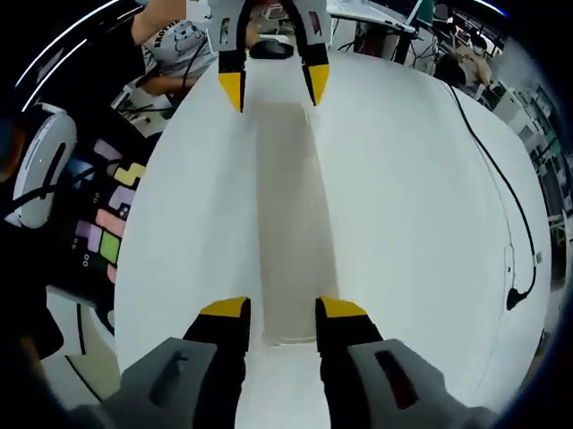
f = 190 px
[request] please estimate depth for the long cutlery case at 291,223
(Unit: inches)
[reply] ~6.8 inches.
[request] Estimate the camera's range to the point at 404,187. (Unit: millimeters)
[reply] ~179 millimeters.
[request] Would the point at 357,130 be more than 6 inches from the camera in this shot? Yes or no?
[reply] Yes.
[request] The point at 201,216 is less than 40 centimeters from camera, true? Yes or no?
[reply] Yes.
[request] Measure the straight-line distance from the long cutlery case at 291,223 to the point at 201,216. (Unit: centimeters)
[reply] ~9.2 centimeters.
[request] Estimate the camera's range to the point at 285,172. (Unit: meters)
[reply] ~0.193 meters.
